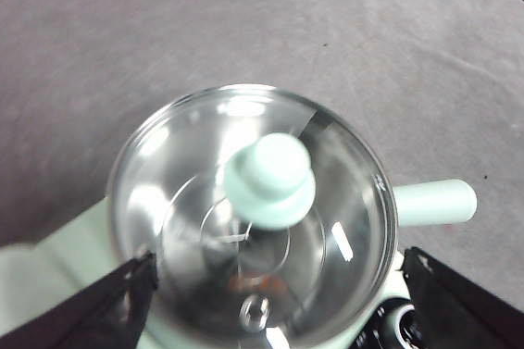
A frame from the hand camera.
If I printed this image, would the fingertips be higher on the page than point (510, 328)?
Yes.

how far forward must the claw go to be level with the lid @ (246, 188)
I'd say 8.4 centimeters.

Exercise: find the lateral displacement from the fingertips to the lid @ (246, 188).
Roughly 1.8 centimeters left for the lid @ (246, 188).

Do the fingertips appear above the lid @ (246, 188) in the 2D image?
No.

